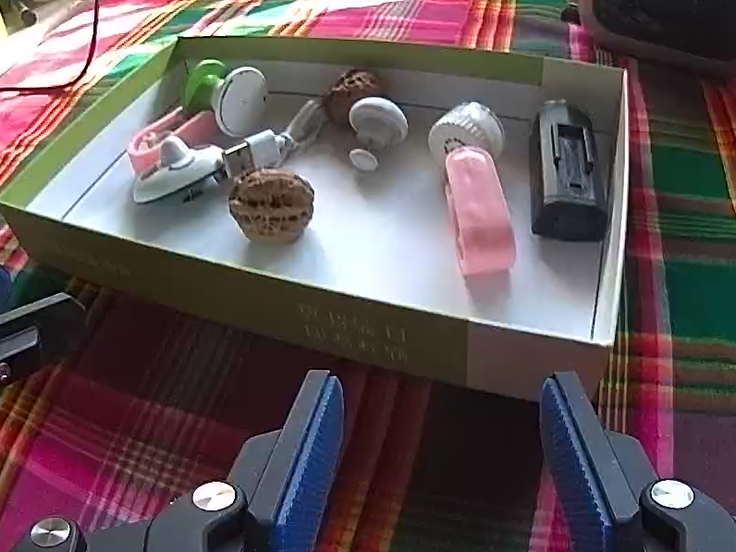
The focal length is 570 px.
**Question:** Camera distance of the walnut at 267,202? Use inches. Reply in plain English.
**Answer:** The camera sees the walnut at 267,202 at a depth of 7.8 inches.

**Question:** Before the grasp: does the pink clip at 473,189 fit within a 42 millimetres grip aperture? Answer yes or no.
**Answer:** Yes

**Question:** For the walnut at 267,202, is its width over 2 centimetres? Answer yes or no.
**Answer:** Yes

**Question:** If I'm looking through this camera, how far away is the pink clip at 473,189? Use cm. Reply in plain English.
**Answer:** The distance between the lens and the pink clip at 473,189 is 19.5 centimetres.

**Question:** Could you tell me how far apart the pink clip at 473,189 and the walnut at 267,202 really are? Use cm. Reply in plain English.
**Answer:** The vector from the pink clip at 473,189 to the walnut at 267,202 has a length of 7.4 centimetres.

